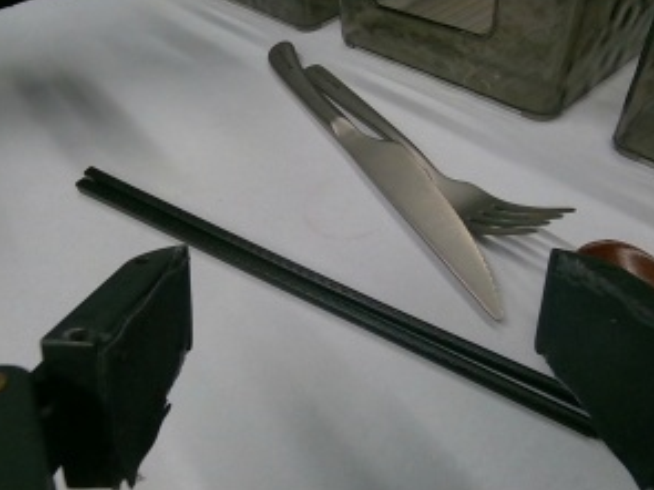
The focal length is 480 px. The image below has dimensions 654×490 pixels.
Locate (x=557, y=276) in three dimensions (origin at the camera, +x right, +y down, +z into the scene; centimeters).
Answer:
(4.3, 0.6, 9.1)

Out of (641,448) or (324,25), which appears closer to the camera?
(641,448)

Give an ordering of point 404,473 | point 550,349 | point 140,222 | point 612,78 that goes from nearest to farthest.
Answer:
point 550,349 → point 404,473 → point 140,222 → point 612,78

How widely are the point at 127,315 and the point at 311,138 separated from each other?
0.614 ft

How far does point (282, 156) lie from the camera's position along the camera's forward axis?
236 millimetres

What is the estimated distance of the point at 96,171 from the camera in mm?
246

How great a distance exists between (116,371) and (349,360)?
4.01 inches

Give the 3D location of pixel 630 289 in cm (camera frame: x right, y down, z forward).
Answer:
(4.8, 0.7, 7.7)

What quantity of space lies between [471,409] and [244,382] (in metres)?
0.070

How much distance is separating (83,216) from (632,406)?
0.750ft

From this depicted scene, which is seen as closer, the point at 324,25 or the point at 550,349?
the point at 550,349

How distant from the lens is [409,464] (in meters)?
0.133

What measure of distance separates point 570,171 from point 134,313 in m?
0.188

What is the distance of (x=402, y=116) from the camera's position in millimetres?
245

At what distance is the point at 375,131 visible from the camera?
235mm

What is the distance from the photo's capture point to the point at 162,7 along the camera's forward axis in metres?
0.405

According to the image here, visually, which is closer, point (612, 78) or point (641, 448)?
point (641, 448)

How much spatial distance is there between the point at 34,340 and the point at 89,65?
245 mm

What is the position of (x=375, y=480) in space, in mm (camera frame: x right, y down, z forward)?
(13, 64, 132)

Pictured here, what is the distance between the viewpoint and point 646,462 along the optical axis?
0.071m

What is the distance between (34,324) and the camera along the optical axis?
0.187 meters

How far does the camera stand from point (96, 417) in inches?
2.46

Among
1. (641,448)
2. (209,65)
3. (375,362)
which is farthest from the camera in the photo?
(209,65)
